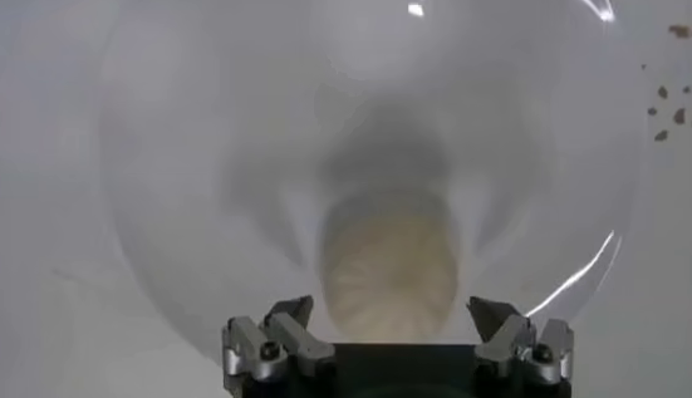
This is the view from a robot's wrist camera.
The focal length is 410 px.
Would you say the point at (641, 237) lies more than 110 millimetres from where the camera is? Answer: Yes
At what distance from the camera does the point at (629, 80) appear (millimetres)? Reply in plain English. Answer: 257 millimetres or so.
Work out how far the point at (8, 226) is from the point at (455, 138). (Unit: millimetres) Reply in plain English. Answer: roughly 278 millimetres
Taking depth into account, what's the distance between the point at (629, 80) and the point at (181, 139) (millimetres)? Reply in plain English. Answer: ~286 millimetres
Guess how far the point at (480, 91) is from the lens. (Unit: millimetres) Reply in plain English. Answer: That's 256 millimetres.
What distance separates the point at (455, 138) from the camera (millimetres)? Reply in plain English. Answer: Roughly 258 millimetres.
